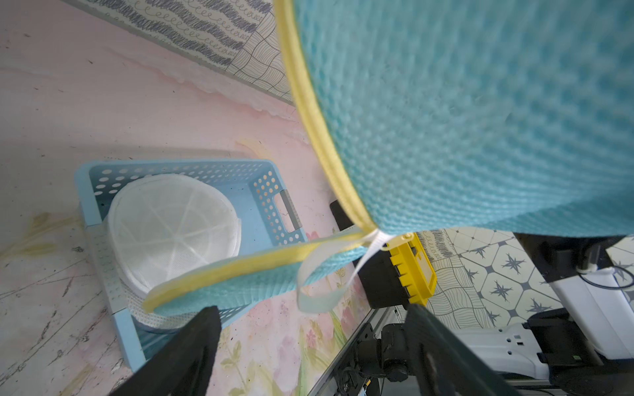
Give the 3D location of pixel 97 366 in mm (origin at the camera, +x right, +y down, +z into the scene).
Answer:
(-224, 170, 232)

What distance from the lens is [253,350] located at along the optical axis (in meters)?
0.362

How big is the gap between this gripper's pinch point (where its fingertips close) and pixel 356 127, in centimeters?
7.5

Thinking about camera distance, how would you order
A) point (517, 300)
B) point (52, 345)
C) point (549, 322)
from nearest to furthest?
point (52, 345), point (549, 322), point (517, 300)

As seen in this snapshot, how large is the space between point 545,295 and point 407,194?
788 mm

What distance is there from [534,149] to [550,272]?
28.4 centimetres

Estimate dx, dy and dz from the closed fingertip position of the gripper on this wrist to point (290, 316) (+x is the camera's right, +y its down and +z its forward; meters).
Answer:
(-0.045, 0.181, 0.349)

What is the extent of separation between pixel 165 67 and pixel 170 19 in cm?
10.1

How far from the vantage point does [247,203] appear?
0.477 metres

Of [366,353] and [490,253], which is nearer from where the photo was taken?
[366,353]

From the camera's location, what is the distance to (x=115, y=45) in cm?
39.6

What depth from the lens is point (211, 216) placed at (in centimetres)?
34.4

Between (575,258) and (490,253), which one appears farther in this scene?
(490,253)

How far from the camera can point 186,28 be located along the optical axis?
1.637 feet

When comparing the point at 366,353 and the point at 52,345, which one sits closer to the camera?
the point at 52,345

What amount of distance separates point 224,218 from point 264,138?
1.060ft

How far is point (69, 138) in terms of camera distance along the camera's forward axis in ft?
0.960

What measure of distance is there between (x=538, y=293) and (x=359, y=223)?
2.567ft

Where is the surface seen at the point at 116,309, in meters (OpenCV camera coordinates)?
(-0.176, 0.098, 0.199)

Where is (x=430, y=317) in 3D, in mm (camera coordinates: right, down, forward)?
(44, 44, 84)

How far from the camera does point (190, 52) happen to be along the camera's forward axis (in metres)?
0.546

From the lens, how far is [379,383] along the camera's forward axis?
0.534m

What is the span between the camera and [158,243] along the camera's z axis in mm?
285

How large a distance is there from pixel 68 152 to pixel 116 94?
0.128 meters

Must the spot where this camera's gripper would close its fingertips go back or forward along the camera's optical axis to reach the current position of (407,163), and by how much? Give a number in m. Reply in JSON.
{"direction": "back", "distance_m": 0.026}

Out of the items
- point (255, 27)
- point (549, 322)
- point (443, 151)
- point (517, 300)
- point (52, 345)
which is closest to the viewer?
point (443, 151)

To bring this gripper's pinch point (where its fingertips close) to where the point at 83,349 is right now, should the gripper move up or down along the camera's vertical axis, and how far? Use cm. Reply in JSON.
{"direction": "down", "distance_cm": 10.2}
